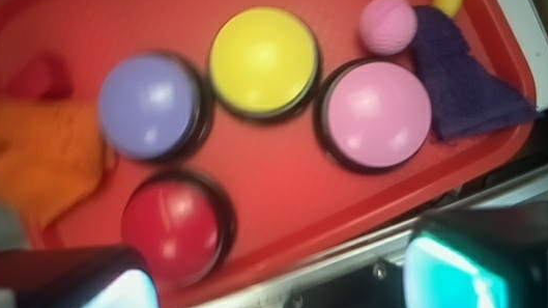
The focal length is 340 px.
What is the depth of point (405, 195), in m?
0.255
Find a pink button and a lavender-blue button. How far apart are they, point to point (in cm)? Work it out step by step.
Pink button: at (376, 106), depth ≈ 23.2 cm
Lavender-blue button: at (150, 96), depth ≈ 23.3 cm
Offset across the image ≈ 15.5 cm
Depth offset = 23.3 − 23.2 = 0.1 cm
Straight-line distance = √(offset across the image² + depth offset²) = √(15.5² + 0.1²) = 15.5 cm
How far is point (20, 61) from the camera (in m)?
0.279
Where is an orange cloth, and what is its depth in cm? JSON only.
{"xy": [47, 156], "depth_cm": 24.1}
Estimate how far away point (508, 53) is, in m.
0.256
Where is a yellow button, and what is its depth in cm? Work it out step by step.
Location: (263, 57)
Opposite edges: (263, 7), (263, 116)
Size in the image = 116 − 7 = 109 px
True size ≈ 7.5 cm
Distance from the camera = focal length × true size ÷ size in the image = 340 × 7.5 ÷ 109 = 23.4 cm
